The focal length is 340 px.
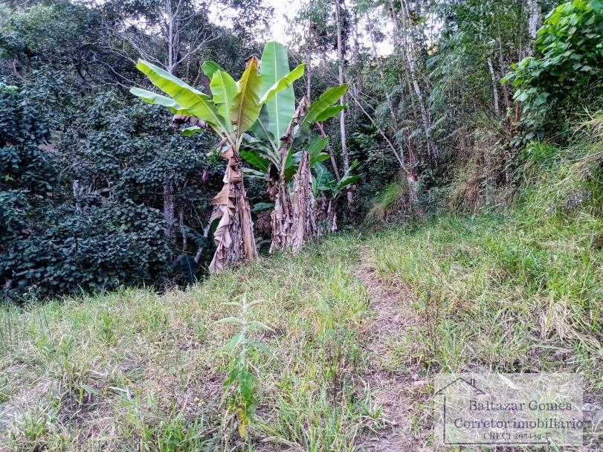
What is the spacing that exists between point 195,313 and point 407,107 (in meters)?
6.64

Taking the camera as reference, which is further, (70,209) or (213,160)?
(213,160)

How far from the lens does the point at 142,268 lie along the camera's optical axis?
19.6 feet

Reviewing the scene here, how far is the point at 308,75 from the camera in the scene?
31.8ft

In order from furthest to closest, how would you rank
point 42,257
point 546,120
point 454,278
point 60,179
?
1. point 60,179
2. point 42,257
3. point 546,120
4. point 454,278

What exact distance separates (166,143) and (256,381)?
688 centimetres

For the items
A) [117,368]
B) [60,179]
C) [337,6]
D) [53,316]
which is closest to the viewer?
[117,368]

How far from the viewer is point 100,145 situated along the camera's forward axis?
6730 millimetres

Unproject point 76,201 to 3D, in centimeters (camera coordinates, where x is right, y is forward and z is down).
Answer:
(-434, 656, -47)

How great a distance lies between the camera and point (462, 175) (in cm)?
564

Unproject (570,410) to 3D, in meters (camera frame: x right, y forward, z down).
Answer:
(1.15, 1.45, 0.79)

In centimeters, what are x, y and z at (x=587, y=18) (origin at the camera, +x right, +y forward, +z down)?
(258, 307, -187)

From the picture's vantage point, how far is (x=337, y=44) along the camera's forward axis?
1028 cm

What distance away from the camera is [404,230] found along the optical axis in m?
5.07

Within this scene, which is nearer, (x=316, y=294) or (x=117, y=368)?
(x=117, y=368)

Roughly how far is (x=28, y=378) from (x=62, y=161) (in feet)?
18.8

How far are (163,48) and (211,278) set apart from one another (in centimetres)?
927

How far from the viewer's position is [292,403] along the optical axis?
1.67m

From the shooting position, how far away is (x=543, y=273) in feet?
7.67

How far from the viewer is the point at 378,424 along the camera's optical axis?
1562 mm

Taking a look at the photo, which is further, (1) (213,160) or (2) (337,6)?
(2) (337,6)

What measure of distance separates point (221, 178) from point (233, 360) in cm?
641

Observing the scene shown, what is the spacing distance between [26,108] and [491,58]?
24.2 ft
